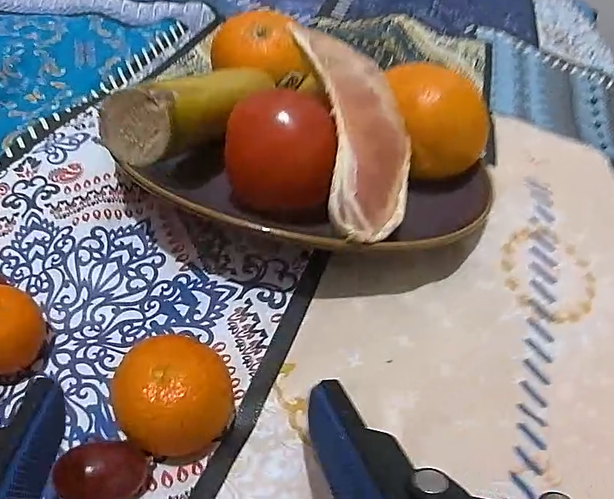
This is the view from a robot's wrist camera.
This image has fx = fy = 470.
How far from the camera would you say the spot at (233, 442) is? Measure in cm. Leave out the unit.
13

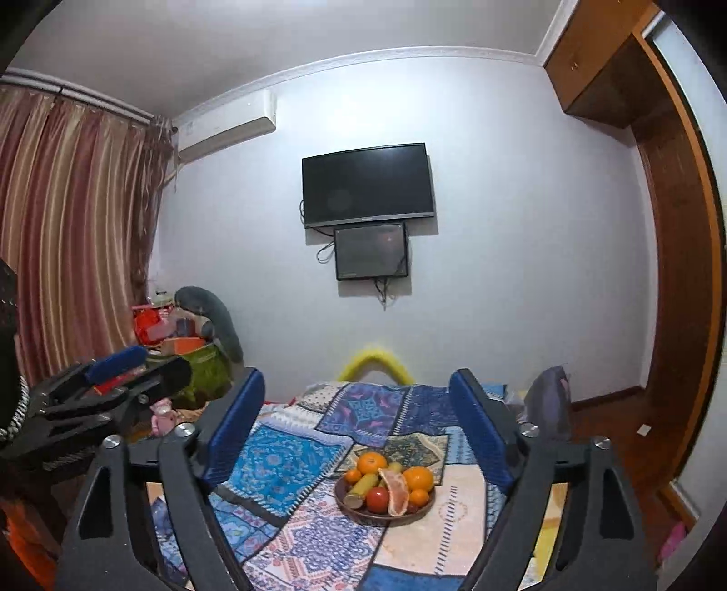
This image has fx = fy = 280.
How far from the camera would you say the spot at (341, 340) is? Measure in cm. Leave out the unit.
163

